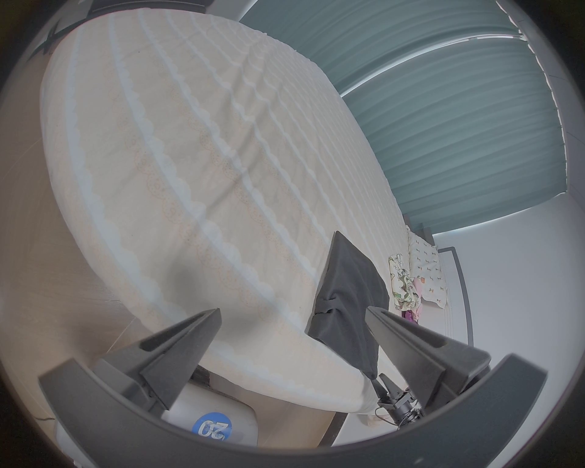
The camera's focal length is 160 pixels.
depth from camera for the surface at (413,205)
Around 1469 mm.
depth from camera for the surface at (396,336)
Around 57 mm.
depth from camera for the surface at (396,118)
Around 1052 mm.
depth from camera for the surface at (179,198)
Around 128 mm.
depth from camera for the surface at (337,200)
Around 360 mm.
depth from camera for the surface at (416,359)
Around 44 mm.
